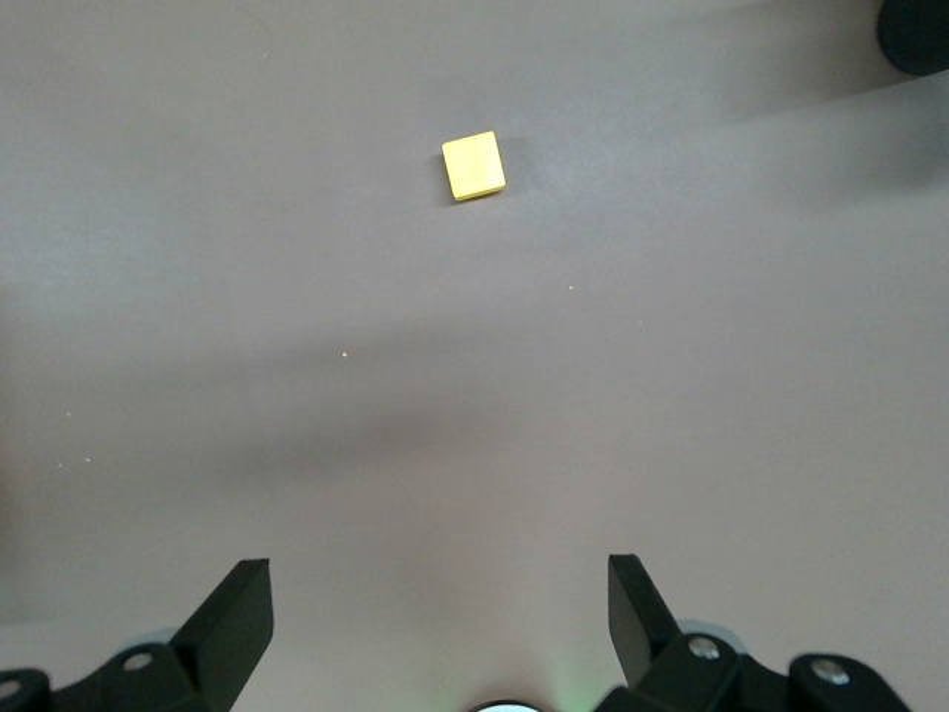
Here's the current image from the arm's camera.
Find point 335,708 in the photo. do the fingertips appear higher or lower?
higher
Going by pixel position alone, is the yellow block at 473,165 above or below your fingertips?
above
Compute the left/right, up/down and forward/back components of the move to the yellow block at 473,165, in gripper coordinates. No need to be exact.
1 cm to the right / 19 cm up / 38 cm forward
